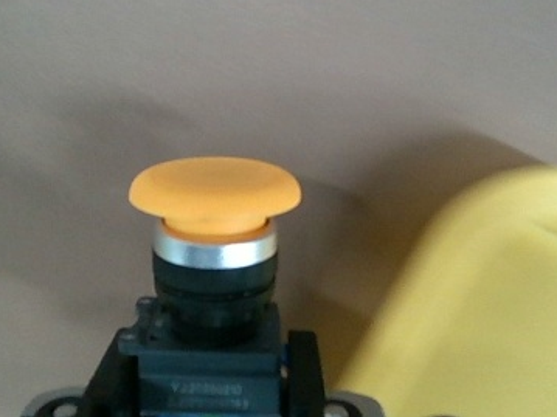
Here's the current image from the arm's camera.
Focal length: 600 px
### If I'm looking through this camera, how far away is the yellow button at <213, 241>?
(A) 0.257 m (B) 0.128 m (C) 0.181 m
B

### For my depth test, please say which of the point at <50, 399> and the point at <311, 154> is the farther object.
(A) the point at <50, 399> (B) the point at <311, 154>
B

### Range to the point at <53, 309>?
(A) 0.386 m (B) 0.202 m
B

